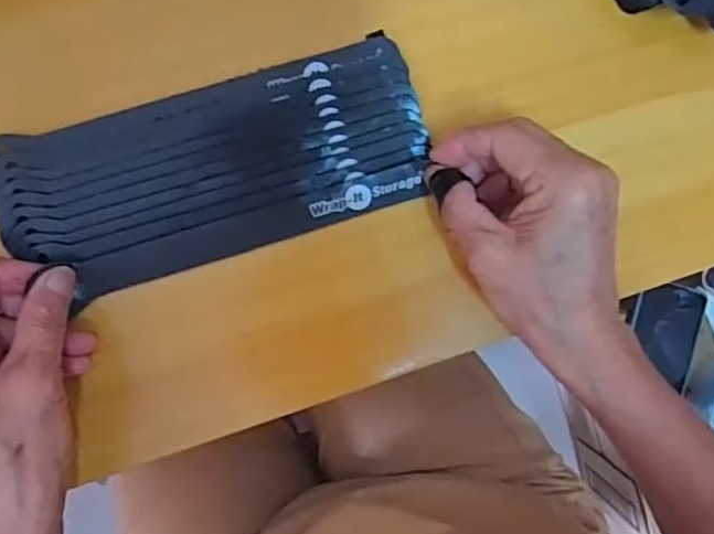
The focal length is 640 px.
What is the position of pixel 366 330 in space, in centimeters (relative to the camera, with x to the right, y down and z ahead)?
(0.5, 3.2, 32.8)

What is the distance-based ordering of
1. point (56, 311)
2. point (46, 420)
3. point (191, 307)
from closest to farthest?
point (46, 420)
point (56, 311)
point (191, 307)

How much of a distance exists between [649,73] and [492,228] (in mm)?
136

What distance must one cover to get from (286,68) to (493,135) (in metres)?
0.108

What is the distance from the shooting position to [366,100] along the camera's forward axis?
309 millimetres

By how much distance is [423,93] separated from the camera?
31.7 centimetres

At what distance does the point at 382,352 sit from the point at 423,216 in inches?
2.85

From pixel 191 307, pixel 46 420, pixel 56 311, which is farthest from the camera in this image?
pixel 191 307

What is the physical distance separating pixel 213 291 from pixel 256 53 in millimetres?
118

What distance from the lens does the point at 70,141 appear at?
11.98 inches

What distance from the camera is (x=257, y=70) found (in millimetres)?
309

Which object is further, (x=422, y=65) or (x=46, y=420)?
(x=422, y=65)

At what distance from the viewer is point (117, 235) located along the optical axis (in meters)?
0.309

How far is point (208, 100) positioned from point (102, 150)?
0.055m

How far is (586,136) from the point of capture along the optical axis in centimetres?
32.6

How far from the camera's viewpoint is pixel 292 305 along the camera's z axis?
1.060 feet

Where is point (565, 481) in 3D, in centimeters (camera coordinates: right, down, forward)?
(13.9, 14.2, 42.7)

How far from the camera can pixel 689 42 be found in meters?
0.327

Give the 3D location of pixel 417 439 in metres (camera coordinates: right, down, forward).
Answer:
(0.040, 0.113, 0.426)

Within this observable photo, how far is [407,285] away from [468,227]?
0.059m

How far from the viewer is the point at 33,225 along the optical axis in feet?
0.983

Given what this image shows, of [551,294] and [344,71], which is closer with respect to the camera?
[551,294]

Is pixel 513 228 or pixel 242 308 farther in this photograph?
pixel 242 308
